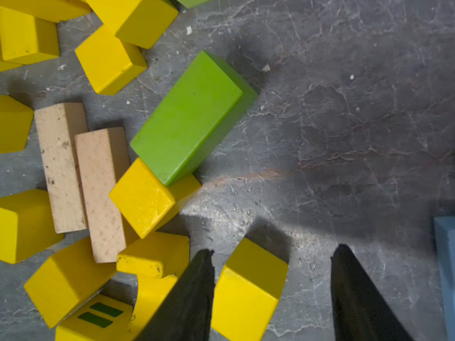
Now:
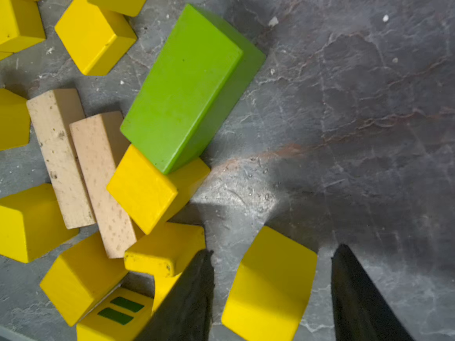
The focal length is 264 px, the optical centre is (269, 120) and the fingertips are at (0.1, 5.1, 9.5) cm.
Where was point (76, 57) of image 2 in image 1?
[92, 78]
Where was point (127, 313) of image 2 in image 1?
[106, 317]
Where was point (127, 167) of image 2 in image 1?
[131, 177]
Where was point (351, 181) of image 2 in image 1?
[319, 202]
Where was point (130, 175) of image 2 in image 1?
[134, 184]
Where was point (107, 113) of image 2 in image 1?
[112, 128]
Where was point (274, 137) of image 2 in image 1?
[259, 161]
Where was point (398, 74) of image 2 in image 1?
[359, 120]
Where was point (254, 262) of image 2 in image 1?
[236, 269]
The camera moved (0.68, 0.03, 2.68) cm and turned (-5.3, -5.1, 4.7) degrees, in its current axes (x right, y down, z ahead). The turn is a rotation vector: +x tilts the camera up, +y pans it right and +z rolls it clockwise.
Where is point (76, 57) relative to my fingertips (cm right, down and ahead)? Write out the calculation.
Match in image 1: (92, 78)
Lens distortion: small
Without the rotation = (92, 78) rotated by (5.3, 5.1, -4.7) degrees = (118, 69)
Disparity in x = 118 - 76 = 42 px
Pixels from centre = 118 - 269 = -151 px
Depth = (focal length * move right - pixels from centre * move ahead) / disparity = (264 * 0.68 - (-151) * 2.68) / 42 = (179.52 - (-404.68)) / 42 = 584.2 / 42 = 13.9 cm
Right of the camera ~ -10.2 cm
Down from the camera ~ -3.1 cm
Offset = (right, down, depth) - fingertips = (-10.2, -3.1, 13.9) - (0.1, 5.1, 9.5) = (-10.3, -8.2, 4.4) cm
Between the fingers? no
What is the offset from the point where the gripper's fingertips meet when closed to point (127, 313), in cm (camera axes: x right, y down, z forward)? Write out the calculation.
Match in image 1: (106, 317)
Lens distortion: small
Without the rotation = (106, 317) rotated by (5.3, 5.1, -4.7) degrees = (159, 284)
Disparity in x = 159 - 127 = 32 px
Pixels from centre = 159 - 269 = -110 px
Depth = (focal length * move right - pixels from centre * move ahead) / disparity = (264 * 0.68 - (-110) * 2.68) / 32 = (179.52 - (-294.8)) / 32 = 474.32 / 32 = 14.8 cm
Right of the camera ~ -8.0 cm
Down from the camera ~ 10.2 cm
Offset = (right, down, depth) - fingertips = (-8.0, 10.2, 14.8) - (0.1, 5.1, 9.5) = (-8.1, 5.1, 5.3) cm
Between the fingers? no
